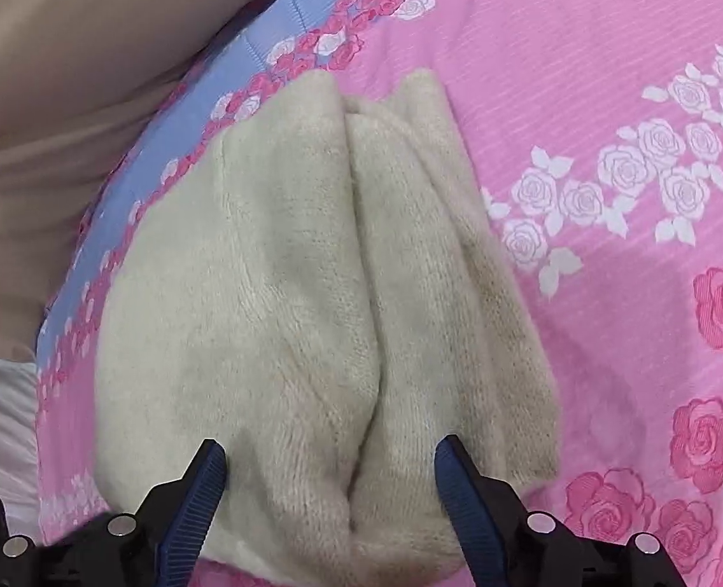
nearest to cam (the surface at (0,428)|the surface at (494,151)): The surface at (494,151)
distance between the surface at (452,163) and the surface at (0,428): 103.2 centimetres
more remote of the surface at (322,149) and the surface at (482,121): The surface at (482,121)
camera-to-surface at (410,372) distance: 12.8 centimetres
